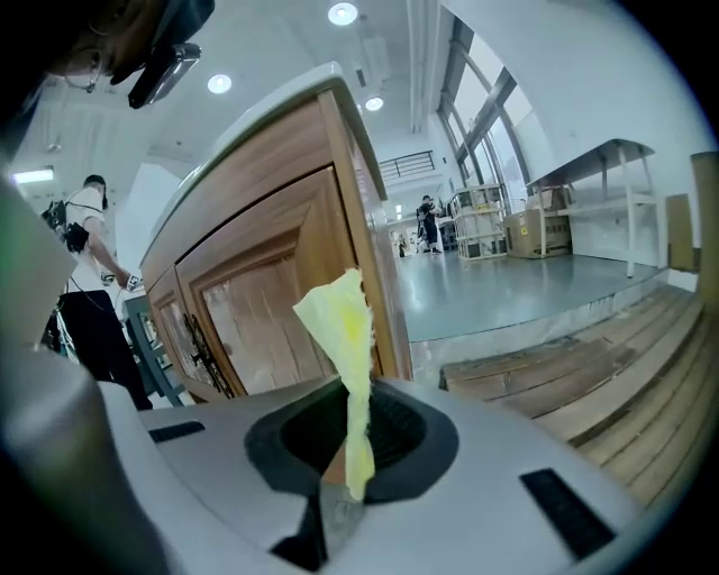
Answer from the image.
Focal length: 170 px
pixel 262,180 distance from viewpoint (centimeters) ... 11.6
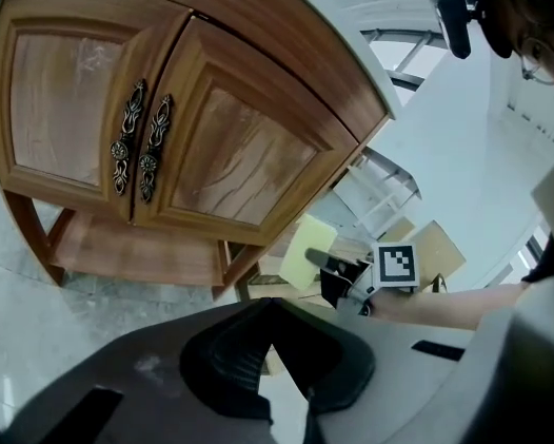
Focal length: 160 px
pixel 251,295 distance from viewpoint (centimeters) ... 58.0
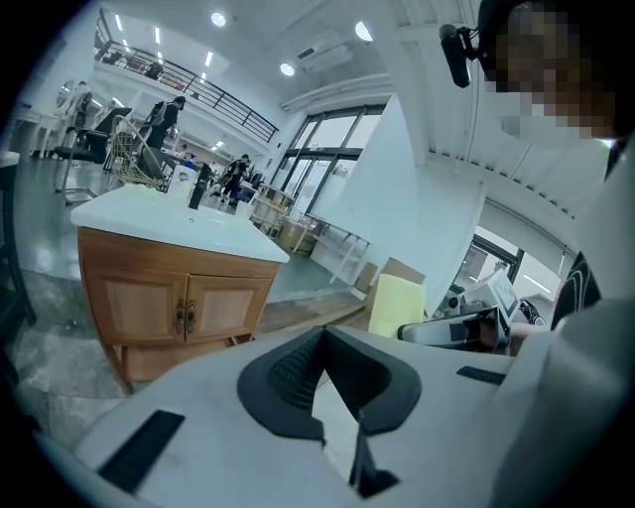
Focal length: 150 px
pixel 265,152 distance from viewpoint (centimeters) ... 513.4
